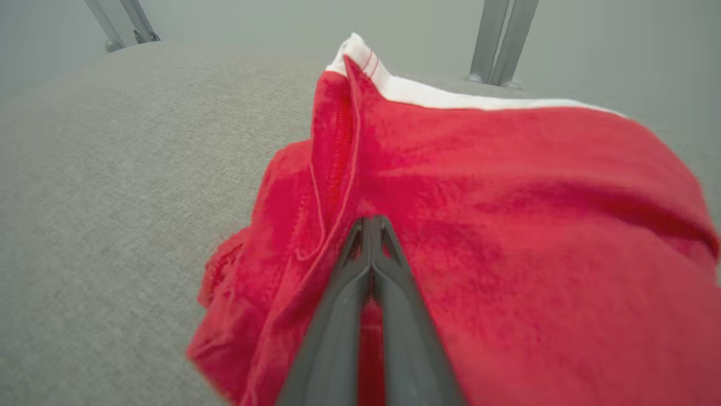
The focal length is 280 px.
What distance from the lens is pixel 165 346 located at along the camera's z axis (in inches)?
4.45

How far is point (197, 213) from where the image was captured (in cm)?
15.7

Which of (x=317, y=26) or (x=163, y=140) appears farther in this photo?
(x=317, y=26)

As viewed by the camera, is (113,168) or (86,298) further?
(113,168)

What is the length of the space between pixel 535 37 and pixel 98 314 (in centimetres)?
59.7

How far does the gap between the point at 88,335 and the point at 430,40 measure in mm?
587

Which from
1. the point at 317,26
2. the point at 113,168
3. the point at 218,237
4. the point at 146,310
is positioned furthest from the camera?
the point at 317,26

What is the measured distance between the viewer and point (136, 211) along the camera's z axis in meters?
0.162

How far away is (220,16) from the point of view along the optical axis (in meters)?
0.710

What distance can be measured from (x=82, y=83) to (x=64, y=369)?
1.135 feet

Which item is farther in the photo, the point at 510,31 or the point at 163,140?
the point at 510,31

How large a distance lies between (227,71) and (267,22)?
1.555 feet

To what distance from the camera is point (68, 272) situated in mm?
139

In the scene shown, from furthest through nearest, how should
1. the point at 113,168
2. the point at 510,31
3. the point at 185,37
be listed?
1. the point at 185,37
2. the point at 510,31
3. the point at 113,168

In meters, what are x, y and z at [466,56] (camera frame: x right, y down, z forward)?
(0.192, -0.264, 0.501)

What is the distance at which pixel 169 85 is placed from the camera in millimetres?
273

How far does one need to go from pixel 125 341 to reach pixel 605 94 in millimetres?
640

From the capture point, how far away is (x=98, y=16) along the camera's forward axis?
759 mm

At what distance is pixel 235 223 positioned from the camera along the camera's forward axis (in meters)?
0.151

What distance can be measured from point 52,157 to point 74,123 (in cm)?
5.2

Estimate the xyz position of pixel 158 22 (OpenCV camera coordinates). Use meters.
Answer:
(-0.629, -0.559, 0.837)

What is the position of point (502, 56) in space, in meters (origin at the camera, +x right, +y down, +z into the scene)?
(0.246, -0.251, 0.476)

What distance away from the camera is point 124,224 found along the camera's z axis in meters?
0.156
